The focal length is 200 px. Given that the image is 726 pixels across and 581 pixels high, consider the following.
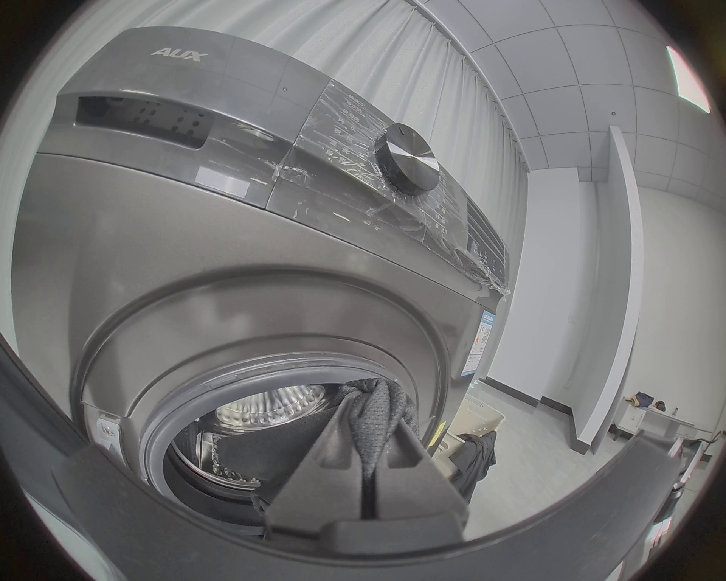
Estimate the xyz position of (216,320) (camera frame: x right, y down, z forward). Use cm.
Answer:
(-9.6, 2.0, 11.0)

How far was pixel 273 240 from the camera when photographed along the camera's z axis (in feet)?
0.364

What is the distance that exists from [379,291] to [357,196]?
3.13 inches

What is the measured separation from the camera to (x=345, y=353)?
0.169 meters

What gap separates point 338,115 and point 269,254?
112 millimetres

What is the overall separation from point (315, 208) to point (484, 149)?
183.4 cm

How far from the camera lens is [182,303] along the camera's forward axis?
0.095 meters

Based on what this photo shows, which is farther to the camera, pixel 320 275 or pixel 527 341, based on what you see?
pixel 527 341

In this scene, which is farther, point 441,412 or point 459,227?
point 441,412

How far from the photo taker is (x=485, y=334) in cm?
31.1

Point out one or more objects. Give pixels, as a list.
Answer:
- cloth (375, 412)

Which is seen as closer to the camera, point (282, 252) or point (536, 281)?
point (282, 252)

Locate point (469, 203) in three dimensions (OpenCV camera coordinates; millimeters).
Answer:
(138, -112, 221)

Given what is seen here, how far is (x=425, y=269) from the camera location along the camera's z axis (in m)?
0.184

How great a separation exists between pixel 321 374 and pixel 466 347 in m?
0.231

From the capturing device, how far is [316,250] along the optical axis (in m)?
0.126

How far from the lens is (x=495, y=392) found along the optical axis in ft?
5.971

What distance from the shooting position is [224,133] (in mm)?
78
